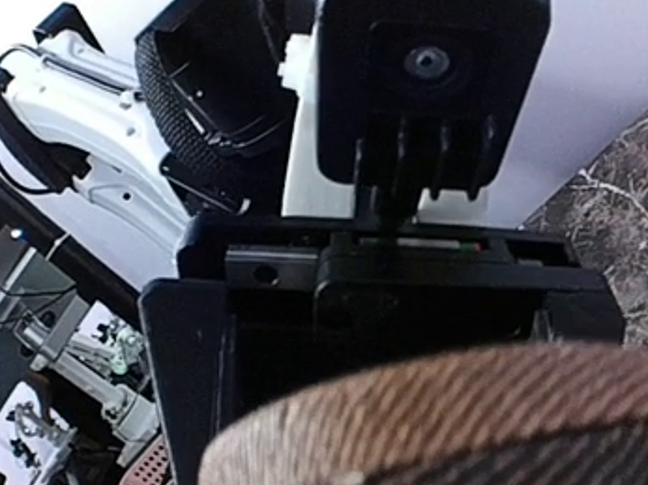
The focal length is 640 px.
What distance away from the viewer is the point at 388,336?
152 mm

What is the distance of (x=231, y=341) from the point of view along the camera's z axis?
0.131m

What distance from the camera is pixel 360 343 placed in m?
0.154

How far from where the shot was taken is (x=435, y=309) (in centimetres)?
14.8

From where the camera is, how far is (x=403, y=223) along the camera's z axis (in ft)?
0.530

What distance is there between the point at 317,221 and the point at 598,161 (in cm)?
50.0

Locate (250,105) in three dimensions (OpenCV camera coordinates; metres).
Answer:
(-0.024, -0.044, 0.202)

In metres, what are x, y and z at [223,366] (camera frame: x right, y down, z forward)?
(-0.020, 0.024, 0.127)

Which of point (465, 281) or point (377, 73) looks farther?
point (465, 281)

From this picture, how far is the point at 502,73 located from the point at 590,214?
469 mm

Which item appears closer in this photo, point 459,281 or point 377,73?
point 377,73

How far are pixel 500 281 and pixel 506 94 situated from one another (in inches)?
2.11

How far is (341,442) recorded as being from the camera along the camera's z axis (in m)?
0.044

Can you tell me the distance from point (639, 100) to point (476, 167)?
0.575m

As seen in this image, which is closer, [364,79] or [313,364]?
[364,79]

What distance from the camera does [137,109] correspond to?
1.071 ft

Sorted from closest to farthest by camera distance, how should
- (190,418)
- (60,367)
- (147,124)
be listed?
(190,418)
(147,124)
(60,367)

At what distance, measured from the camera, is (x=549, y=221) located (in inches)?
22.91

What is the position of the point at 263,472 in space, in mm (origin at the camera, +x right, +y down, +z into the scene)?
(-5, 17, 46)

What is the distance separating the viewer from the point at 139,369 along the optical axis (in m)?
1.338

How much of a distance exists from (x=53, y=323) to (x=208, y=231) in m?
0.863

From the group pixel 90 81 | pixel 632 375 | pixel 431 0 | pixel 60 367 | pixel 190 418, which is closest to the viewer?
pixel 632 375

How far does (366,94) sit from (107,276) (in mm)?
706
